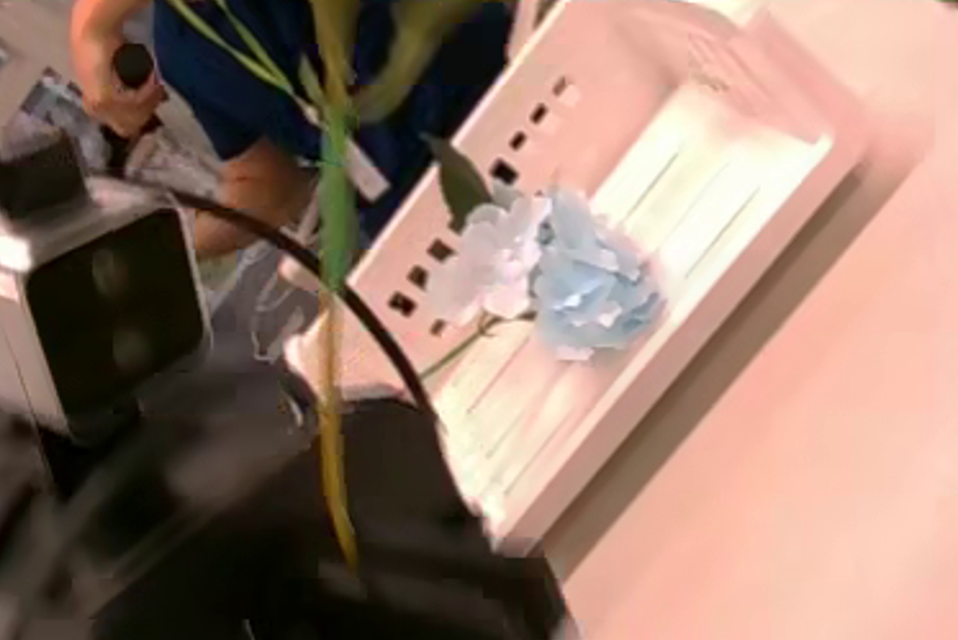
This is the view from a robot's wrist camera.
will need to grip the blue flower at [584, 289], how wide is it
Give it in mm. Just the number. 76
